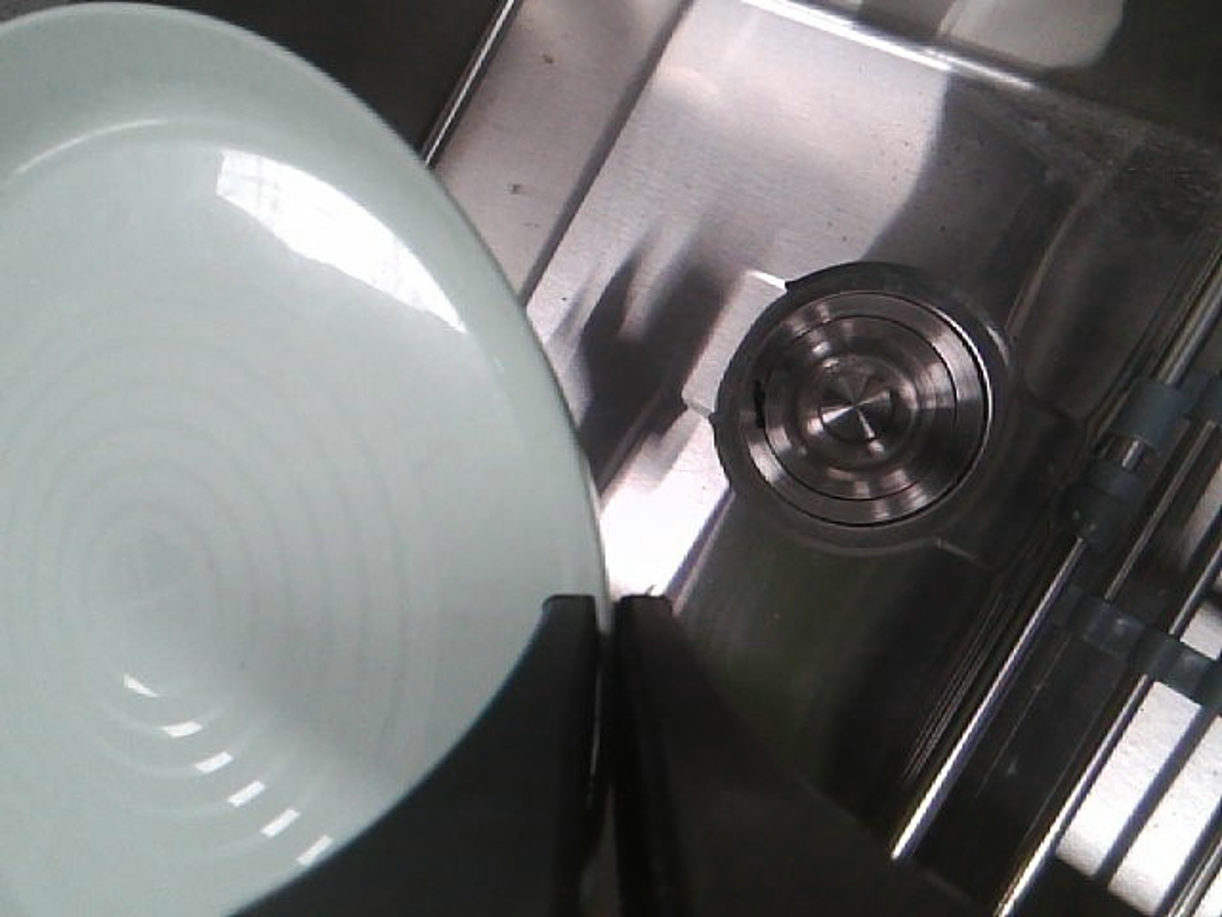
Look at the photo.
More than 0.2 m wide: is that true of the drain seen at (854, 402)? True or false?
False.
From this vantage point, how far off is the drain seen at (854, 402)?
0.418 m.
